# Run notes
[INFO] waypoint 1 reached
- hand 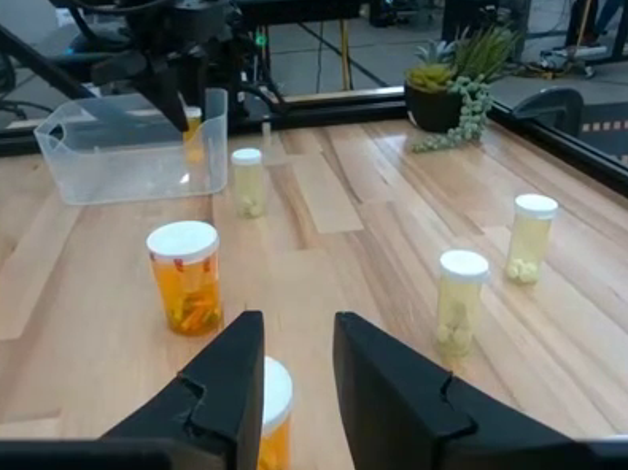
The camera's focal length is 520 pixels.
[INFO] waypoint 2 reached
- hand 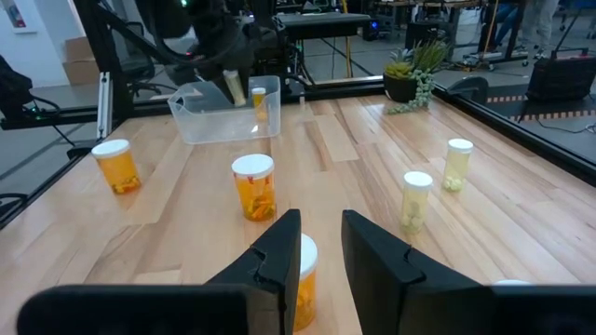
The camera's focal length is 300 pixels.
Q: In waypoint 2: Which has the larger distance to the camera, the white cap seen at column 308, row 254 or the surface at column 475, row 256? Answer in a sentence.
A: The surface at column 475, row 256 is farther.
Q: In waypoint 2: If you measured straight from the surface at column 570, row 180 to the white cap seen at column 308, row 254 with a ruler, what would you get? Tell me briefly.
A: 15.0 in
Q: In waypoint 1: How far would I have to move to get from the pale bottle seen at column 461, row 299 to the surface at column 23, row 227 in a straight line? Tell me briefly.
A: approx 16.2 in
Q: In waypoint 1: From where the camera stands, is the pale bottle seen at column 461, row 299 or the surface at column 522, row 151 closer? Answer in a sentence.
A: I'd say the pale bottle seen at column 461, row 299.
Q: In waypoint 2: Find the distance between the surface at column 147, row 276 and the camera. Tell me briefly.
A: Depth: 11.3 in.
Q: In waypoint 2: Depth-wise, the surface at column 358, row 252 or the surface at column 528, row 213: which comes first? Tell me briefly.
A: the surface at column 358, row 252
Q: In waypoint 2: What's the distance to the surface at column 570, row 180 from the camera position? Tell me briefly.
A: Roughly 15.0 in.
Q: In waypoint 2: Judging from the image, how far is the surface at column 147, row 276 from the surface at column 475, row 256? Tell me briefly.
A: Around 12.3 in.
